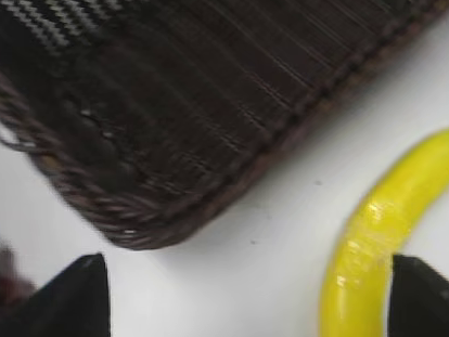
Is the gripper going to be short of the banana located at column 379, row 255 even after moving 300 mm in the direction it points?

no

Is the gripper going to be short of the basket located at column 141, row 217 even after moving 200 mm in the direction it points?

no

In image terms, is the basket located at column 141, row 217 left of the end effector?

yes

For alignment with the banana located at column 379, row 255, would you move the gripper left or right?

right

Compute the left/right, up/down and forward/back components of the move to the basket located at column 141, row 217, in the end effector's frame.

left: 48 mm, down: 40 mm, forward: 115 mm

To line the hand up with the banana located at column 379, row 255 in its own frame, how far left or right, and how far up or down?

right: 78 mm, down: 92 mm

